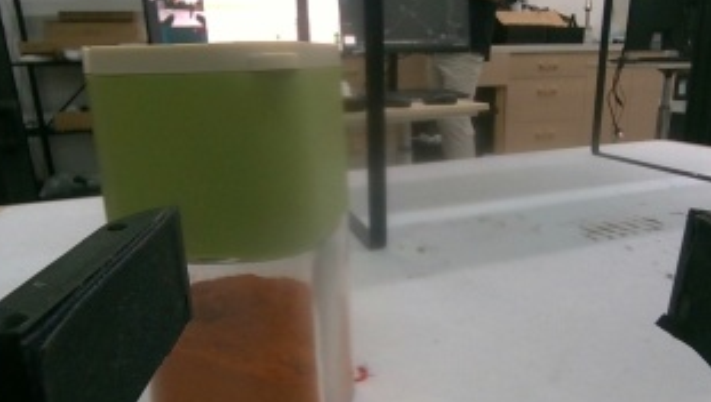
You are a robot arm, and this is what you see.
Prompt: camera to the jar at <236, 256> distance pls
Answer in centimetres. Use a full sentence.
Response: In this image, the depth of the jar at <236, 256> is roughly 12.5 centimeters.

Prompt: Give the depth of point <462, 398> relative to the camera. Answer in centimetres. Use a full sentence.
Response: Relative to the camera, point <462, 398> sits at a depth of 18.1 centimeters.

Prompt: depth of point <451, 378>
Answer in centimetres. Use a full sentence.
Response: In this image, the depth of point <451, 378> is roughly 19.3 centimeters.

